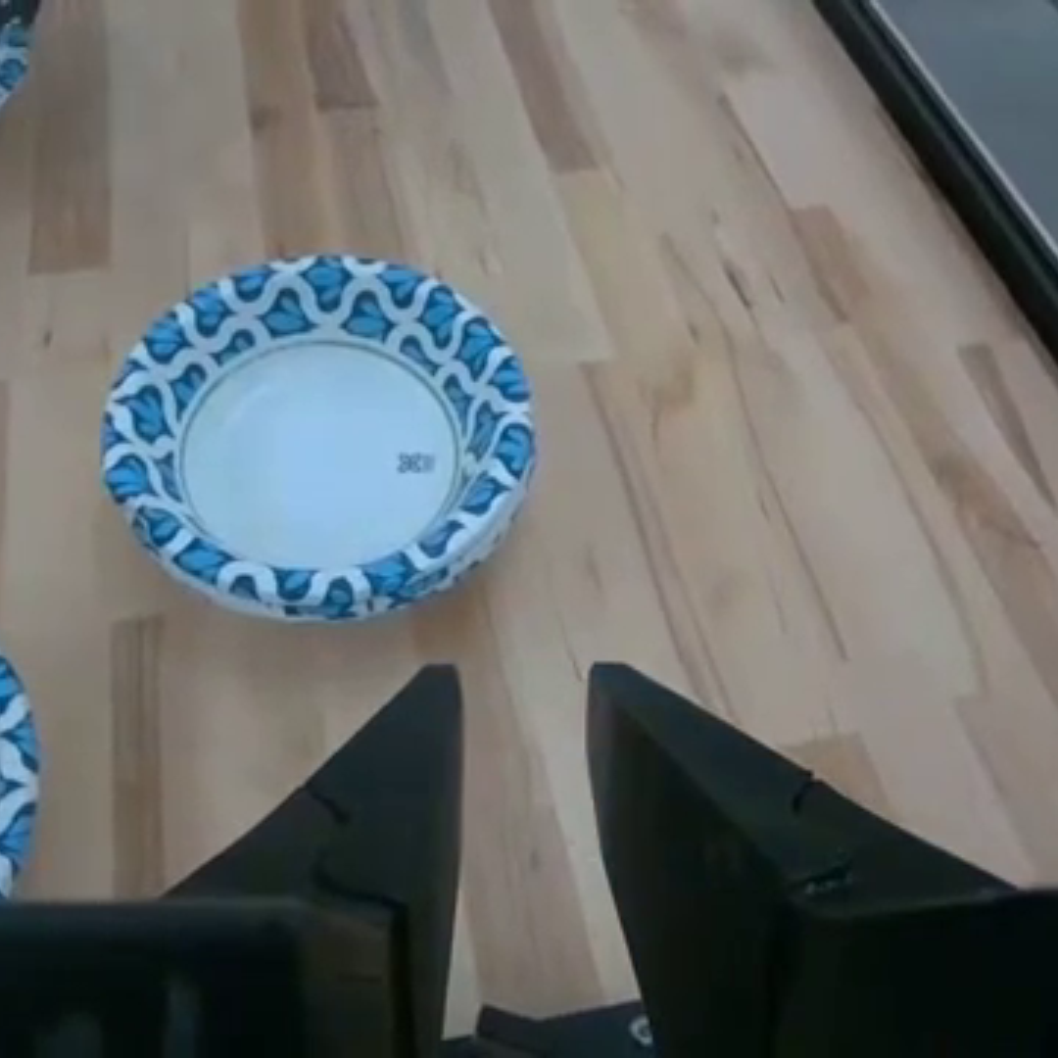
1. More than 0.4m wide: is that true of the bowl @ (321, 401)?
No.
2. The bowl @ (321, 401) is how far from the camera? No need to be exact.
46cm.
